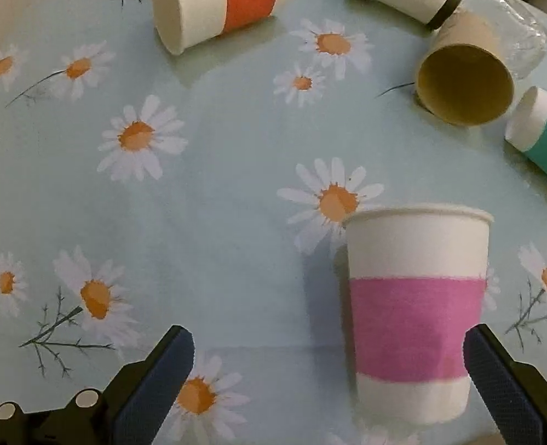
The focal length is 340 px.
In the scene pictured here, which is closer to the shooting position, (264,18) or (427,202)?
(427,202)

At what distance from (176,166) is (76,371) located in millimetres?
133

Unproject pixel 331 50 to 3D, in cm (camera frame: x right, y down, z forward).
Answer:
(4.0, -13.3, 23.4)

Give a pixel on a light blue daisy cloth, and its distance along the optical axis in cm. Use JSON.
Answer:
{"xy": [220, 197], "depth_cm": 19.1}

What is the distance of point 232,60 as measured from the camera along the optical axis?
0.732ft

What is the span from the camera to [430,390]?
114mm

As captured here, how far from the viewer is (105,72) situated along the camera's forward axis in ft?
0.707

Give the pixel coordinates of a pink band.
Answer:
[414,311]

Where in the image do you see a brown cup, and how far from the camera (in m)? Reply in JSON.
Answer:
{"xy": [466, 79], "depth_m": 0.208}

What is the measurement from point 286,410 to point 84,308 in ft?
0.408

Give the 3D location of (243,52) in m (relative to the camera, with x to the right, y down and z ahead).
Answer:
(-0.026, -0.124, 0.227)

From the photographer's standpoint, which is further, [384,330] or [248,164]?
[248,164]

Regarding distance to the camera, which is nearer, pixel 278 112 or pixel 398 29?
pixel 278 112

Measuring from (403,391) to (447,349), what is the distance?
0.025 m

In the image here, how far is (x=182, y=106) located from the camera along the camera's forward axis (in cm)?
20.8

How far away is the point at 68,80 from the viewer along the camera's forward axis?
0.212m

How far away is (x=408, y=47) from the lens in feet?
0.799

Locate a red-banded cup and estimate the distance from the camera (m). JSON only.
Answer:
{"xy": [220, 0], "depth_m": 0.182}

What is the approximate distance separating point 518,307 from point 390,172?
0.423 ft

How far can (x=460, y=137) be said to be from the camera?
21.8 centimetres

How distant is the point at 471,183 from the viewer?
0.206 metres
